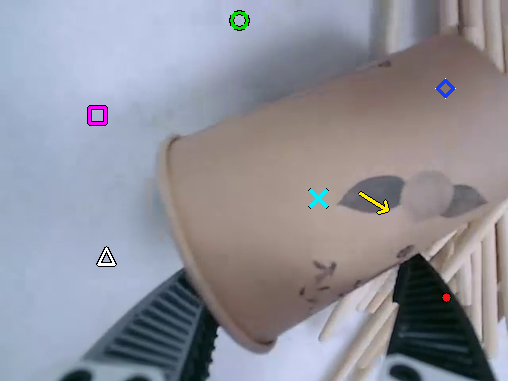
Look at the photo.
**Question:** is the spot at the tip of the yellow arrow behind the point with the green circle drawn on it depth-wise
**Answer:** nope

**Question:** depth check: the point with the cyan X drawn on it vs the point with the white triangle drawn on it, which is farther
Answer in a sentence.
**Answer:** It would be the point with the white triangle drawn on it.

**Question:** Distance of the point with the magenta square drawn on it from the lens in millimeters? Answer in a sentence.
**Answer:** The camera is 152mm from the point with the magenta square drawn on it.

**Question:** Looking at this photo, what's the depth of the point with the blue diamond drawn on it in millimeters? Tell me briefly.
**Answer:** The depth is 96mm.

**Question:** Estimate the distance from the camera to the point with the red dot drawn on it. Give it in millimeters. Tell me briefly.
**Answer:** Close to 94mm.

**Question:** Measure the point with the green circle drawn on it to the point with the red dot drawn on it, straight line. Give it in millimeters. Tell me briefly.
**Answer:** Approximately 118mm.

